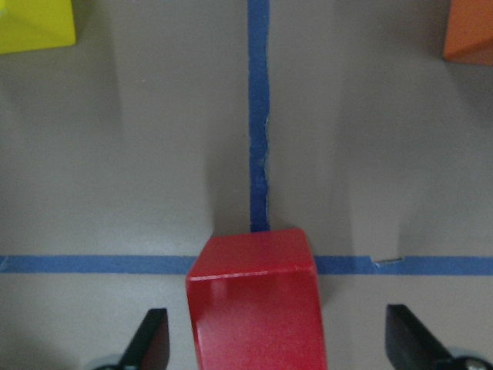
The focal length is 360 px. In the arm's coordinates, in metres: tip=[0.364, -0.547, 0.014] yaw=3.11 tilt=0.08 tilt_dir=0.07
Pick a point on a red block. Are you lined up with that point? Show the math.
Red block: at (252, 287)
Where the gripper would land: (275, 316)
Gap right in the image ≈ -0.009 m
Gap up in the image ≈ 0.024 m
Image right, in the arm's axes = (cos(yaw), sin(yaw)) = (cos(3.11), sin(3.11)) = (-1.000, 0.032)
Image up, in the arm's axes = (-sin(yaw), cos(yaw)) = (-0.032, -1.000)
Move = gap right × image right + gap up × image up = -0.009 × (-1.000, 0.032) + 0.024 × (-0.032, -1.000) = (0.008, -0.024) m
Target = tip + move = (0.364, -0.547) + (0.008, -0.024) = (0.372, -0.571) m
Distance to move = √(0.008² + (-0.024)²) = 0.025 m
Lined up (within 0.02 m)? 0.025 ≥ 0.02, so no
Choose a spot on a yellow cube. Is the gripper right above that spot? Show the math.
Yellow cube: at (33, 25)
Where the gripper would land: (275, 316)
Gap right in the image ≈ -0.091 m
Gap up in the image ≈ 0.123 m
Image right, in the arm's axes = (cos(yaw), sin(yaw)) = (cos(3.11), sin(3.11)) = (-1.000, 0.032)
Image up, in the arm's axes = (-sin(yaw), cos(yaw)) = (-0.032, -1.000)
Move = gap right × image right + gap up × image up = -0.091 × (-1.000, 0.032) + 0.123 × (-0.032, -1.000) = (0.087, -0.126) m
Target = tip + move = (0.364, -0.547) + (0.087, -0.126) = (0.451, -0.673) m
Distance to move = √(0.087² + (-0.126)²) = 0.153 m
Lined up (within 0.02 m)? 0.153 ≥ 0.02, so no
